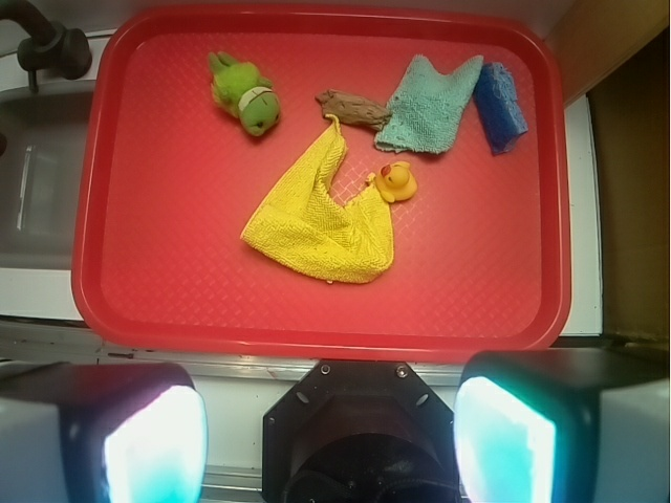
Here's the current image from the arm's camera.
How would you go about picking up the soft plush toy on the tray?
Grip it gently around the middle of its body, since it's soft and will squash a little.
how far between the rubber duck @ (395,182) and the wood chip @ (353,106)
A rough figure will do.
8cm
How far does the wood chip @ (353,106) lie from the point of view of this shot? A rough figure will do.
30cm
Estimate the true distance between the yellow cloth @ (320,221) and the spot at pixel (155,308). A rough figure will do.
16cm
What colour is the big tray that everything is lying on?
Bright red.
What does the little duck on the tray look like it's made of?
It looks like it's made of smooth rubber or plastic.
